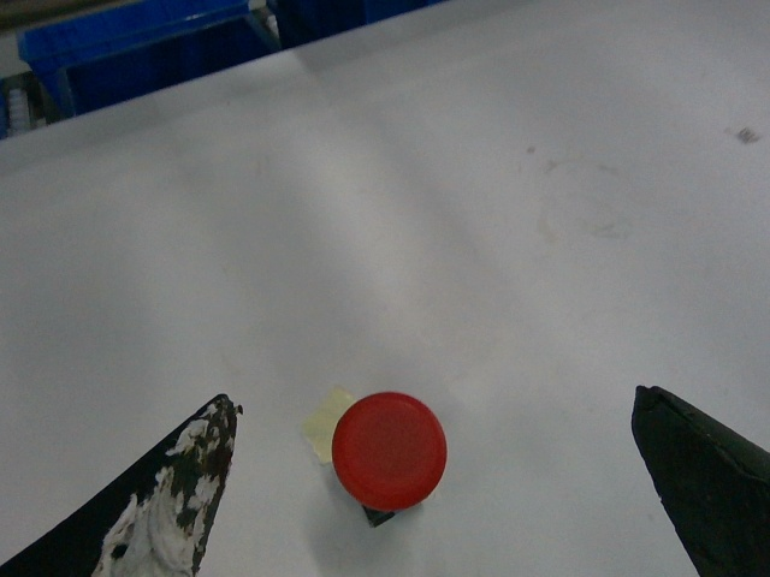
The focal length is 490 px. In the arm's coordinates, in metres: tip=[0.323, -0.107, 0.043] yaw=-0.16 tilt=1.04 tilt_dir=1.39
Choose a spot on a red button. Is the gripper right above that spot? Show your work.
Red button: at (388, 450)
Going straight down, the gripper lands at: (420, 468)
Gap right in the image ≈ -0.010 m
Gap up in the image ≈ 0.006 m
Image right, in the arm's axes = (cos(yaw), sin(yaw)) = (cos(-0.16), sin(-0.16)) = (0.987, -0.159)
Image up, in the arm's axes = (-sin(yaw), cos(yaw)) = (0.159, 0.987)
Move = gap right × image right + gap up × image up = -0.010 × (0.987, -0.159) + 0.006 × (0.159, 0.987) = (-0.009, 0.008) m
Goal = tip + move = (0.323, -0.107) + (-0.009, 0.008) = (0.314, -0.099) m
Distance to move = √((-0.009)² + 0.008²) = 0.012 m
Lined up (within 0.02 m)? 0.012 < 0.02, so yes
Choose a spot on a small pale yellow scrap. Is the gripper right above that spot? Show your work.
Small pale yellow scrap: at (321, 422)
Going straight down, the gripper lands at: (420, 468)
Gap right in the image ≈ -0.041 m
Gap up in the image ≈ 0.035 m
Image right, in the arm's axes = (cos(yaw), sin(yaw)) = (cos(-0.16), sin(-0.16)) = (0.987, -0.159)
Image up, in the arm's axes = (-sin(yaw), cos(yaw)) = (0.159, 0.987)
Move = gap right × image right + gap up × image up = -0.041 × (0.987, -0.159) + 0.035 × (0.159, 0.987) = (-0.035, 0.041) m
Goal = tip + move = (0.323, -0.107) + (-0.035, 0.041) = (0.288, -0.066) m
Distance to move = √((-0.035)² + 0.041²) = 0.054 m
Lined up (within 0.02 m)? 0.054 ≥ 0.02, so no
